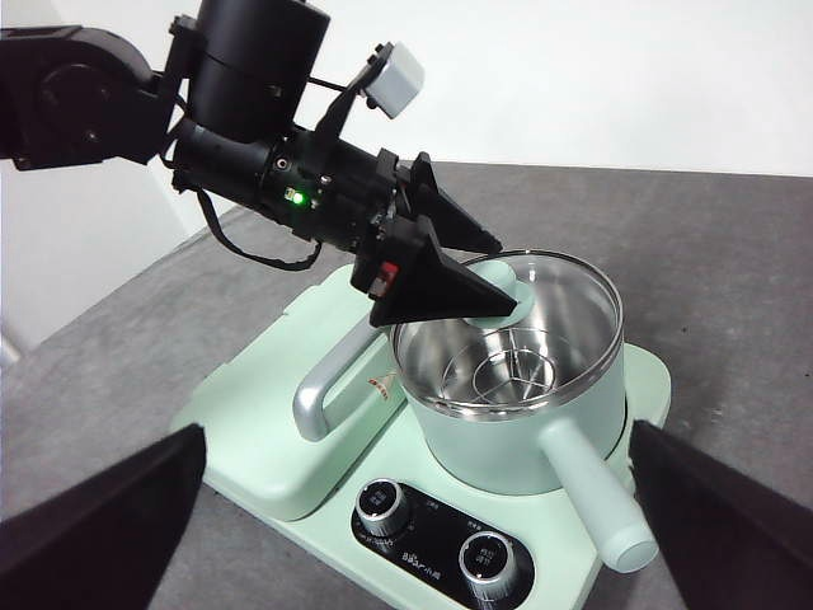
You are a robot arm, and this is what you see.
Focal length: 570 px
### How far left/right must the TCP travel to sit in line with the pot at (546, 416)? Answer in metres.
0.076 m right

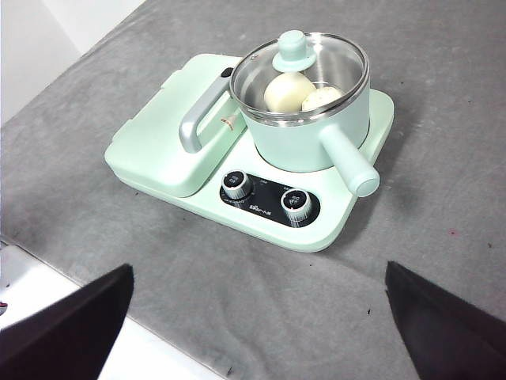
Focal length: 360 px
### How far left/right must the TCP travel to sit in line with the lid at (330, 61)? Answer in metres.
0.087 m right

